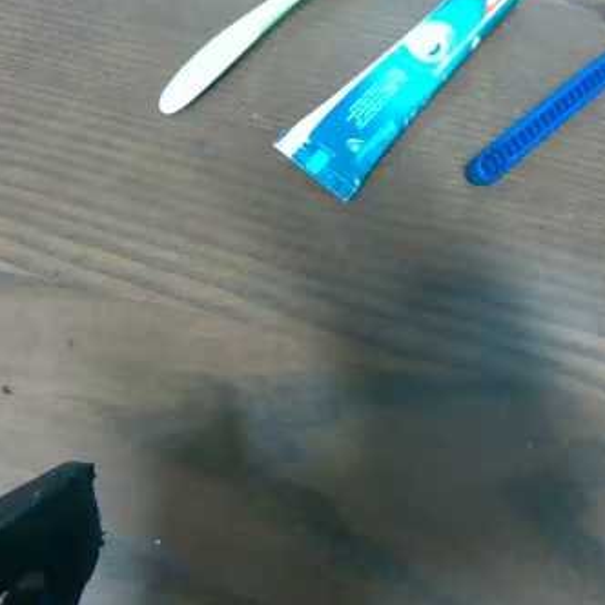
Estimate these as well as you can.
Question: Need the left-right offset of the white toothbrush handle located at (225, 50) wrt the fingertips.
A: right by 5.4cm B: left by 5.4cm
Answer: B

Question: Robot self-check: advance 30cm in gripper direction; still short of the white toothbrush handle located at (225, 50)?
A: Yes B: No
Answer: B

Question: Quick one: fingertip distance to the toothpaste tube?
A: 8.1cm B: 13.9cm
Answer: B

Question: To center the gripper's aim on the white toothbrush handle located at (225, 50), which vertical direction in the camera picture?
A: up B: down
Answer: A

